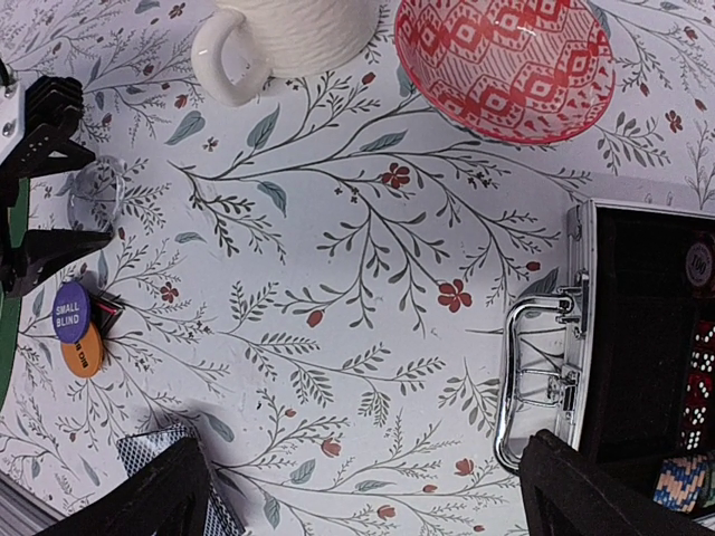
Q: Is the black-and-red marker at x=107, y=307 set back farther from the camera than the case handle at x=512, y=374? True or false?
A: True.
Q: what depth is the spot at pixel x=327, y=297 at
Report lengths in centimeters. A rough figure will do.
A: Approximately 22 cm.
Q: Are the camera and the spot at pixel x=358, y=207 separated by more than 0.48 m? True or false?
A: False.
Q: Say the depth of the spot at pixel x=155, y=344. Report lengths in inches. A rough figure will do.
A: Approximately 9 in.
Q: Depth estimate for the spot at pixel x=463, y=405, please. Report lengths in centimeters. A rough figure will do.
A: Approximately 20 cm.
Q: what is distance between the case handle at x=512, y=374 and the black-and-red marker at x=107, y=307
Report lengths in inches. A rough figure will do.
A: Approximately 11 in.
